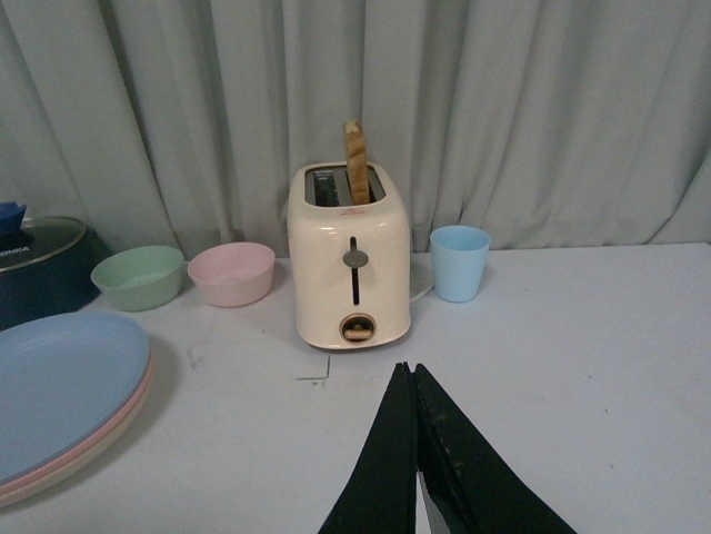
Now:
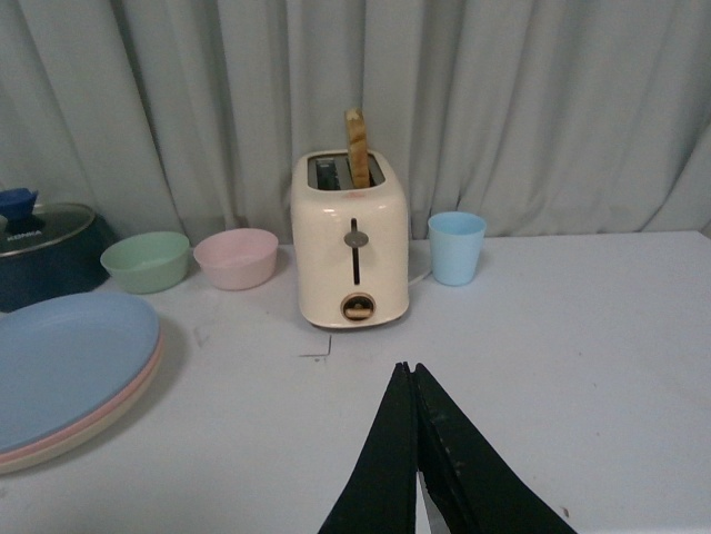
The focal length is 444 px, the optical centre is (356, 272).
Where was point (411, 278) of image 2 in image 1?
[413, 295]
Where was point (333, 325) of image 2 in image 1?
[332, 346]
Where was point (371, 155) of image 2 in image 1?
[371, 167]
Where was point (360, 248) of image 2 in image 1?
[360, 268]
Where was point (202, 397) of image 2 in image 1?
[194, 425]
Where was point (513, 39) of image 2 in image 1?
[518, 48]
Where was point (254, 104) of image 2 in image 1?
[250, 115]
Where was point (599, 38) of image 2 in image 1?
[606, 46]
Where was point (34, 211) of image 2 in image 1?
[23, 226]
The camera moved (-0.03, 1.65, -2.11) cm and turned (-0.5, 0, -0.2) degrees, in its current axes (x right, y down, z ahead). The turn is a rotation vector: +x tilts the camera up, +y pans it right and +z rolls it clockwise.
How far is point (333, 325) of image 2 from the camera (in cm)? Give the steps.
Same point in image 1: (332, 346)
Lens distortion: small
With the camera's turn undone = (332, 346) rotated by (0.5, 0, 0.2) degrees = (332, 342)
Parallax in y = 342 - 325 = 17 px
Pixels from centre = 342 - 272 = 70 px
Depth = (focal length * move down - pixels from centre * move ahead) / parallax = (444 * 1.65 - 70 * (-2.11)) / 17 = (732.6 - (-147.7)) / 17 = 880.3 / 17 = 51.8 cm
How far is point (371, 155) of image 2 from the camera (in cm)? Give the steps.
Same point in image 1: (371, 167)
Lens distortion: small
With the camera's turn undone = (371, 167) rotated by (0.5, 0, 0.2) degrees = (371, 163)
Parallax in y = 163 - 155 = 8 px, too small to triangulate
Depth ~ 61.4 cm
